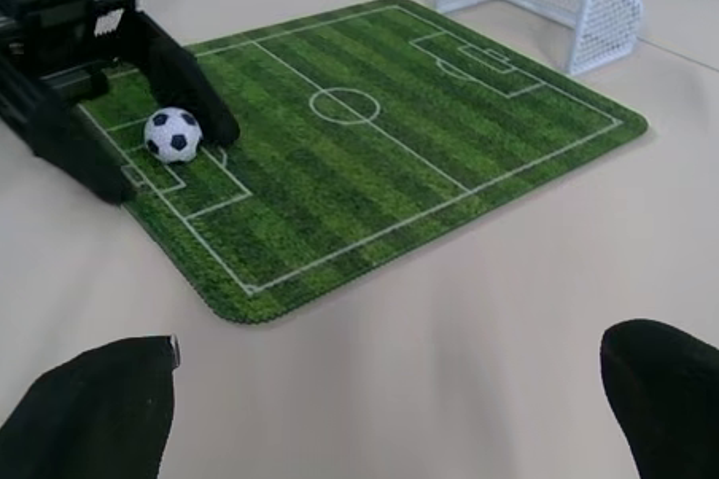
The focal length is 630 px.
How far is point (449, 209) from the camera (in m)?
0.245
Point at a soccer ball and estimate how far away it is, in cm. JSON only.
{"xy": [172, 128], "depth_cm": 24.9}
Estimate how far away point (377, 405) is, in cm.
18.2
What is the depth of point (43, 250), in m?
0.222
